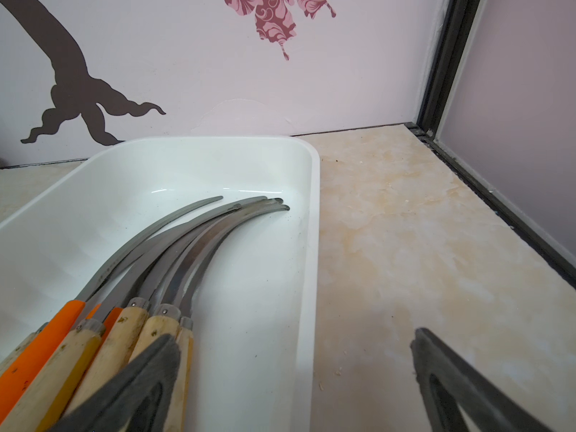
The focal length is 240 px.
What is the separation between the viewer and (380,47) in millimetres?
382

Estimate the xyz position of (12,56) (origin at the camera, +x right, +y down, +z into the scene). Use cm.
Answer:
(-40.4, -21.9, 36.4)

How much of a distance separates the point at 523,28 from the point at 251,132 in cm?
39.5

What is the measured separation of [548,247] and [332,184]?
0.240 m

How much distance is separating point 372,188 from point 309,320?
22.9cm

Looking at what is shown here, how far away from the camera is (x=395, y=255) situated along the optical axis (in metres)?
0.231

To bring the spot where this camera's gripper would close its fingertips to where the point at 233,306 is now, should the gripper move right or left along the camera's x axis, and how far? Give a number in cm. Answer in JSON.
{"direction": "left", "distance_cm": 4.9}

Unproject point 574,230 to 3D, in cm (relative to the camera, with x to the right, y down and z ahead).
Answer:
(30.6, 1.5, 24.7)

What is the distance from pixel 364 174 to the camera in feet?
1.116

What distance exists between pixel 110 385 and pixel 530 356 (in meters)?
0.241

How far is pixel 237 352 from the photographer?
182 millimetres

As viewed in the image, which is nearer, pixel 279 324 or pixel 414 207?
pixel 279 324

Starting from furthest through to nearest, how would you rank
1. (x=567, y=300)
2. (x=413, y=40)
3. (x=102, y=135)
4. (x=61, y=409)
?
(x=102, y=135) → (x=413, y=40) → (x=567, y=300) → (x=61, y=409)

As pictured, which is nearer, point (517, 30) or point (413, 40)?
point (517, 30)

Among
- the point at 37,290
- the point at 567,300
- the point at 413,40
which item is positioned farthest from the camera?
the point at 413,40

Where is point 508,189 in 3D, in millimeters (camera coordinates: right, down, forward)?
(298, -33, 314)

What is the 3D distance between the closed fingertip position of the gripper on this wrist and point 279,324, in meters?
0.099

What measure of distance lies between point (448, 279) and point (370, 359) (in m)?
0.102

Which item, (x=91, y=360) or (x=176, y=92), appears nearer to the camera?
(x=91, y=360)

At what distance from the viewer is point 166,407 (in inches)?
3.42

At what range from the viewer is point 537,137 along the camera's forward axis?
27.2 centimetres

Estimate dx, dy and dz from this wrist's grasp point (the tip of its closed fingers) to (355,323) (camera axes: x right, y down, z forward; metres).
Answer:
(0.049, 0.029, 0.092)

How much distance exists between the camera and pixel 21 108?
407 millimetres

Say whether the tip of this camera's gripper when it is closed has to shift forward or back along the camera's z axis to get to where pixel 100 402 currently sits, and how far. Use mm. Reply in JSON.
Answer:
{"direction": "back", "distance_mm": 30}

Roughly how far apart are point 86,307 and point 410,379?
253 millimetres

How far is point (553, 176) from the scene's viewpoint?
0.855 ft

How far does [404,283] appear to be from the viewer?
20.9cm
